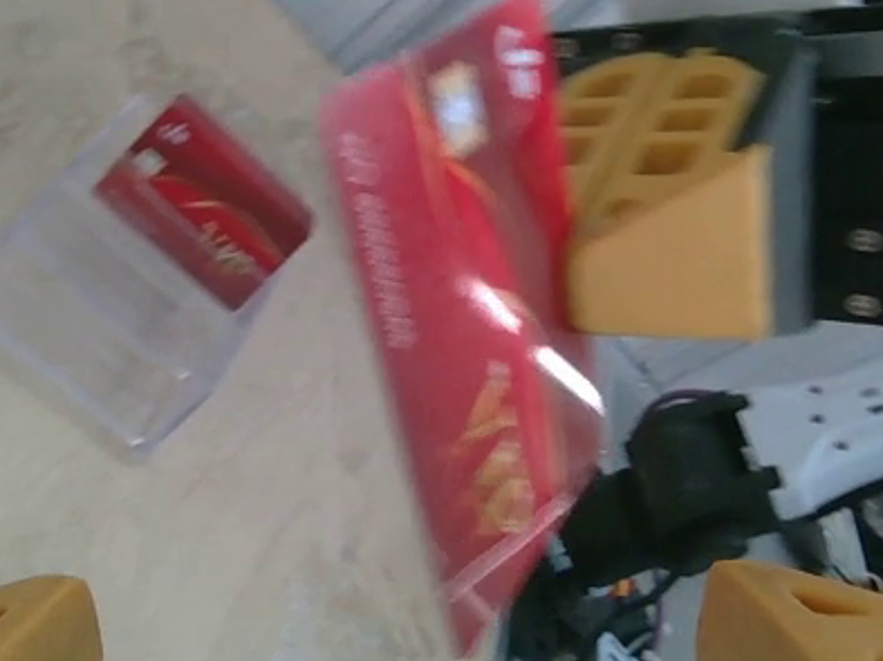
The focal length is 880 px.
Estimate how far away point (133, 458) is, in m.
0.37
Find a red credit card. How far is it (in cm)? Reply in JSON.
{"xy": [440, 140], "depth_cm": 10.7}
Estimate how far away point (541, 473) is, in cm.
13.1
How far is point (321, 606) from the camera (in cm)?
40.6
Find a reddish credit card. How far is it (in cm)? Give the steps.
Location: (184, 184)
Opposite edges: (137, 141), (277, 267)
Apparent size = sqrt((277 - 137)^2 + (267 - 141)^2) = 188 px
Real size: about 8.5 cm
Distance from the camera = focal length * real size / apparent size = 880 * 8.5 / 188 = 39.8 cm
